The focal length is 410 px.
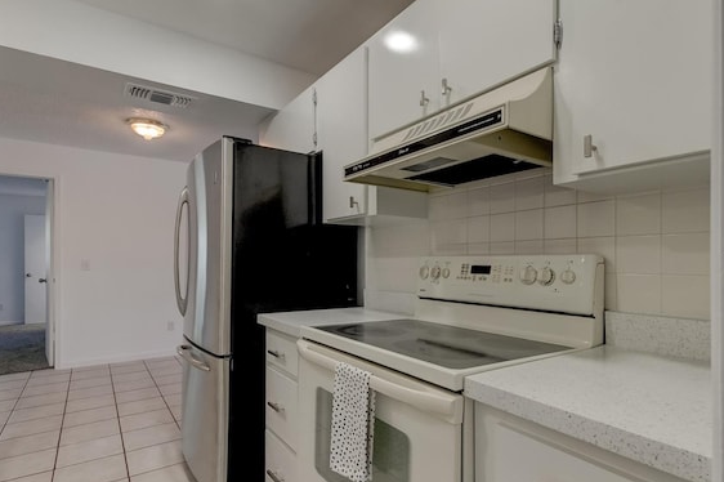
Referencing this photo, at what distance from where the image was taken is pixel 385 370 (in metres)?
1.10

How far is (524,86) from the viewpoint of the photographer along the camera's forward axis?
1172mm

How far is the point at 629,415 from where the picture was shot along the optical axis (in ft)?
2.22

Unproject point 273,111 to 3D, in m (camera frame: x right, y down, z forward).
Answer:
(-0.63, -0.92, 2.92)

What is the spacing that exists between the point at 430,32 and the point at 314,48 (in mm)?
1386

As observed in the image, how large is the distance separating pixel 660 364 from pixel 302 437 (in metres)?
1.13

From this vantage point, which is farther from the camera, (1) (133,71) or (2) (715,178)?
(1) (133,71)

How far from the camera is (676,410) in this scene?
703 mm

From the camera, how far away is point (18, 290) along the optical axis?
282 inches

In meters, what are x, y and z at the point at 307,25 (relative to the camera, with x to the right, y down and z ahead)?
(-0.32, -1.27, 2.43)

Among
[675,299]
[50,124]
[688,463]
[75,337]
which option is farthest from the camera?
[75,337]

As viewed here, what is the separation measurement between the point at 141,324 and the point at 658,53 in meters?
5.01

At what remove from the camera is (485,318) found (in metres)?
1.52

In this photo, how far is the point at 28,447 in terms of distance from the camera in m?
2.32

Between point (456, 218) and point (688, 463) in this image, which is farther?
point (456, 218)

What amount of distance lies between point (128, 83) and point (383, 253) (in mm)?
1865

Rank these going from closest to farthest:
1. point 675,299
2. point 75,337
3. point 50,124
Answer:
point 675,299, point 50,124, point 75,337

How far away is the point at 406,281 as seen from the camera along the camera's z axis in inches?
80.8

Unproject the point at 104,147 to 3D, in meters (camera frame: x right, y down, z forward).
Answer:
(-2.66, -0.96, 4.22)

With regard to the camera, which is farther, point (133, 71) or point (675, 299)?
point (133, 71)

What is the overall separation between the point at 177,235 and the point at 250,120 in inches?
48.9

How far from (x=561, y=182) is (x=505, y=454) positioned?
2.38 ft

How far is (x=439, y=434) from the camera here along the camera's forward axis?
2.96ft
